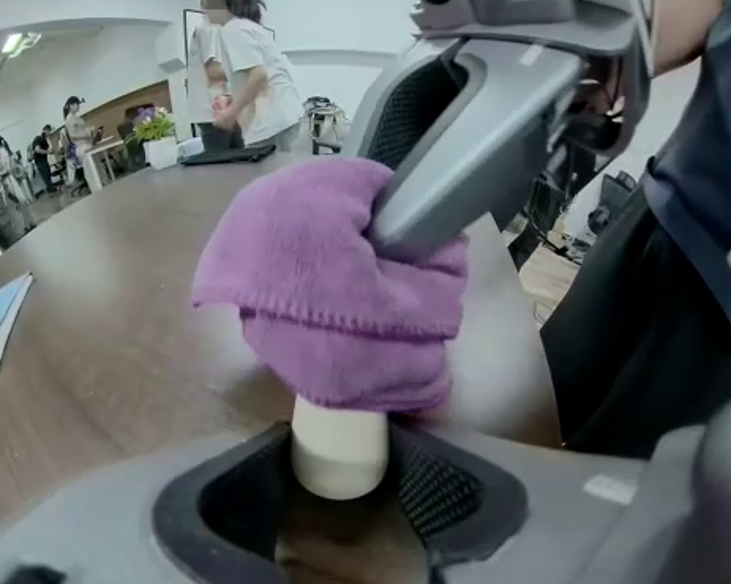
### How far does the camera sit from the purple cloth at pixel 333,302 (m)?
About 0.084 metres.

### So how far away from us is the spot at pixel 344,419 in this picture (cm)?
About 6.3 centimetres.

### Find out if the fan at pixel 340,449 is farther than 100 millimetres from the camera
No.

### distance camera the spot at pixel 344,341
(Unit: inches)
About 3.5 inches.

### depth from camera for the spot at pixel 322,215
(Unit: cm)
About 8.3 centimetres.

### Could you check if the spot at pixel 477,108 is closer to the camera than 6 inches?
Yes.

